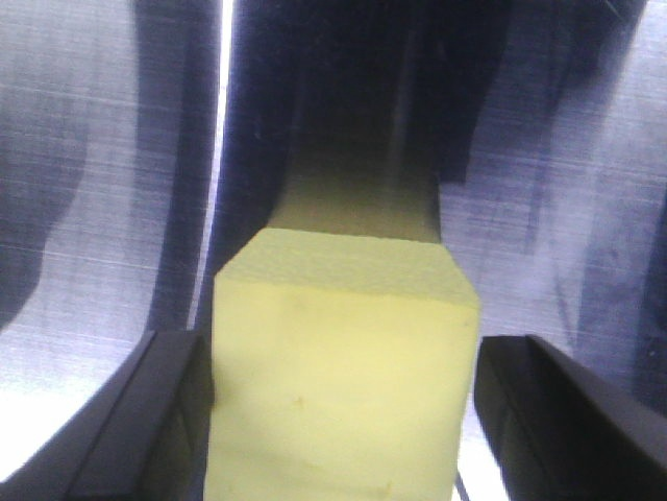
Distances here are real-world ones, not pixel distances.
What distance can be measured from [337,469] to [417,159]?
0.095 meters

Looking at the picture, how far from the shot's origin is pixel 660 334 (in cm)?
17.2

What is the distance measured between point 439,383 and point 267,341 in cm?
4.0

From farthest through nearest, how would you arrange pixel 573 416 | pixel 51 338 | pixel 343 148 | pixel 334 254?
pixel 51 338 > pixel 343 148 > pixel 334 254 > pixel 573 416

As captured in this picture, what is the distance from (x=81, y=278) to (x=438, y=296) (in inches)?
5.17

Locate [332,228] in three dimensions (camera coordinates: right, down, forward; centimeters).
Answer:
(0.0, -0.1, 17.4)

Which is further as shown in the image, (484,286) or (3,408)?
(3,408)

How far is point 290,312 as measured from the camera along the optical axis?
0.116 meters

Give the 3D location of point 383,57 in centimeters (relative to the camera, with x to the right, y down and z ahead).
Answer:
(1.6, -5.5, 16.2)

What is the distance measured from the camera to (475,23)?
15.8 centimetres

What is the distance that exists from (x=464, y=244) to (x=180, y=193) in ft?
0.318

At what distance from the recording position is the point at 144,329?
18.6 cm

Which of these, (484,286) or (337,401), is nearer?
(337,401)

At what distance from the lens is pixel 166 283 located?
0.182 m

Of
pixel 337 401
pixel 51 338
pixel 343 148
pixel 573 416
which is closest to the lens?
pixel 573 416

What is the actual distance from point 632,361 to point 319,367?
11.9 centimetres

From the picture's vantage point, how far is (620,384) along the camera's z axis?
177 mm

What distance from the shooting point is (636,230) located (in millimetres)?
167

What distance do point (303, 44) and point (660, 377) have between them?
0.161 meters

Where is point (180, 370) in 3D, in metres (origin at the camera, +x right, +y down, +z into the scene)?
(-0.027, 0.025, 0.093)

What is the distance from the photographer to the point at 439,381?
11.4 centimetres

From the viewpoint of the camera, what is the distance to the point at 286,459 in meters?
0.123

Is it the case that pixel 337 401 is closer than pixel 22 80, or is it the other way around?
pixel 337 401
